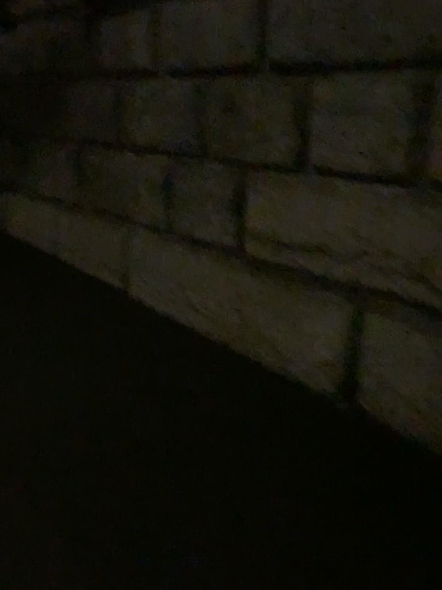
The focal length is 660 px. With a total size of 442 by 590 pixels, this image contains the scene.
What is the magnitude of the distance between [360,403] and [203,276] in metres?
1.15

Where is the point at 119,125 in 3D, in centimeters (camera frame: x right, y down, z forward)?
(-63, -105, 400)

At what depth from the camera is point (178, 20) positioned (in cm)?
345

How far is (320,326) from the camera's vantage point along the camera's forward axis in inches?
118

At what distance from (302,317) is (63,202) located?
2.21 meters

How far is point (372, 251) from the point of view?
8.88ft

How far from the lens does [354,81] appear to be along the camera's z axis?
262 cm

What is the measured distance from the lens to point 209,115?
3.40 metres

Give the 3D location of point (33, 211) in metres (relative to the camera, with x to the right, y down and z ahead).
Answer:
(-1.41, -0.62, 4.89)

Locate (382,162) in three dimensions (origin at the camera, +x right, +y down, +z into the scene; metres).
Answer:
(0.65, -0.53, 2.61)

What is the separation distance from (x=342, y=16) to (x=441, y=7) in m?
0.43

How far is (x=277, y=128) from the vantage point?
301cm

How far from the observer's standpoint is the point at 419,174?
8.30ft

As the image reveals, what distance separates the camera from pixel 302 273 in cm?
302

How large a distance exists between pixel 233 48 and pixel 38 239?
94.2 inches

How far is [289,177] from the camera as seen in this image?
300 centimetres

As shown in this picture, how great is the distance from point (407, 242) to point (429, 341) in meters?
0.40
